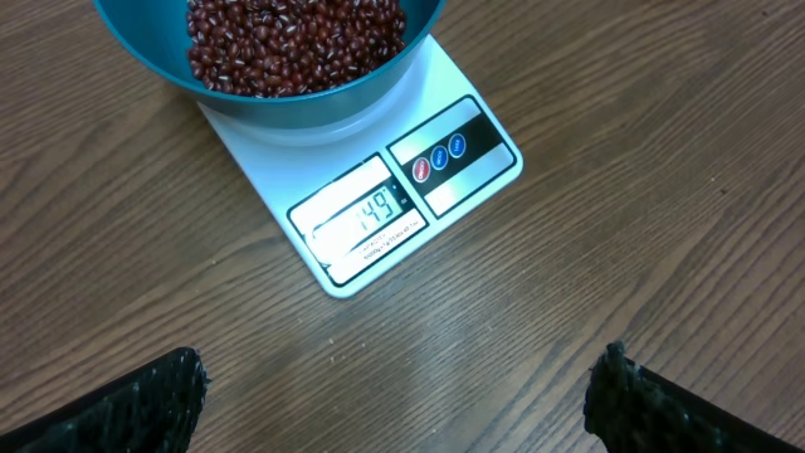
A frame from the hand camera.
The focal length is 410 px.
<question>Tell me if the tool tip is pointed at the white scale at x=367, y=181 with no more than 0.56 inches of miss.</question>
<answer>no</answer>
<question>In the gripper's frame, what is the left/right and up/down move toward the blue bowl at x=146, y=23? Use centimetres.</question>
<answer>left by 13.0 centimetres / up by 7.5 centimetres</answer>
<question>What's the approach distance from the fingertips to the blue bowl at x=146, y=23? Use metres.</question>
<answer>about 0.158 metres</answer>
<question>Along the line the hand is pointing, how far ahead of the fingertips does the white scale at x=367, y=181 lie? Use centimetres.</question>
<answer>about 16.5 centimetres</answer>
